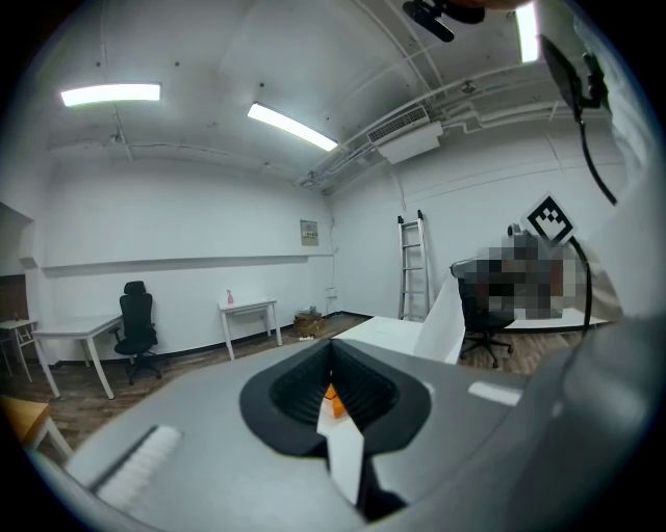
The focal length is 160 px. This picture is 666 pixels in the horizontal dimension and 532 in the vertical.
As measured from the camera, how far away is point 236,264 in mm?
2151

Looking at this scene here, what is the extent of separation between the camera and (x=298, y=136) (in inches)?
73.39

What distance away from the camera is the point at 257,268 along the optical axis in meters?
2.361

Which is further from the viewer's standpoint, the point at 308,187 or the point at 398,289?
the point at 308,187

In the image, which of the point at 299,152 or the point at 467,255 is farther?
the point at 299,152

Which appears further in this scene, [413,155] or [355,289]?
[355,289]

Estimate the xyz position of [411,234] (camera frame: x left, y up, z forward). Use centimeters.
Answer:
(-126.1, 52.8, 218.6)

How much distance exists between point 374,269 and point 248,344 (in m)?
2.376

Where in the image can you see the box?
(333, 400)

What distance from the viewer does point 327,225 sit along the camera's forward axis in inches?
129.68

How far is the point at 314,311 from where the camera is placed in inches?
109.79

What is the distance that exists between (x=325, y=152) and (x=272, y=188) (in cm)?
110.1

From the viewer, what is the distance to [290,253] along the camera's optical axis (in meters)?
2.707

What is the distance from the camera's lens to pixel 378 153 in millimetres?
2299

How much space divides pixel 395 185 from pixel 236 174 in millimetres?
2558

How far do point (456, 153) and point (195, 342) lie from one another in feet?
14.713

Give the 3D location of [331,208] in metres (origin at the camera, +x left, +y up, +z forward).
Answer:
(-0.069, 1.343, 3.325)

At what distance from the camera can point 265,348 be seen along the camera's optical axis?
1993mm
